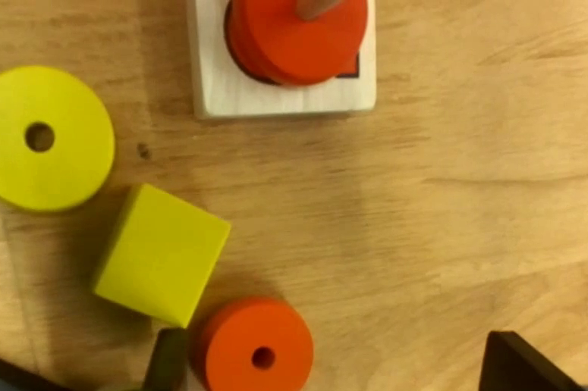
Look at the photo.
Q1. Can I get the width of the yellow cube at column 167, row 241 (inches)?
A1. ~1.1 inches

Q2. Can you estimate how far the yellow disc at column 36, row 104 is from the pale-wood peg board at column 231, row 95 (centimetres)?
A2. ~5.1 centimetres

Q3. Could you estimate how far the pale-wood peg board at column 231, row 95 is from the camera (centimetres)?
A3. ~15.2 centimetres

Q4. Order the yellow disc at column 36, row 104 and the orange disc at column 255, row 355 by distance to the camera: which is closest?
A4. the yellow disc

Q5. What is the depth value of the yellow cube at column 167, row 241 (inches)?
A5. ~5.8 inches

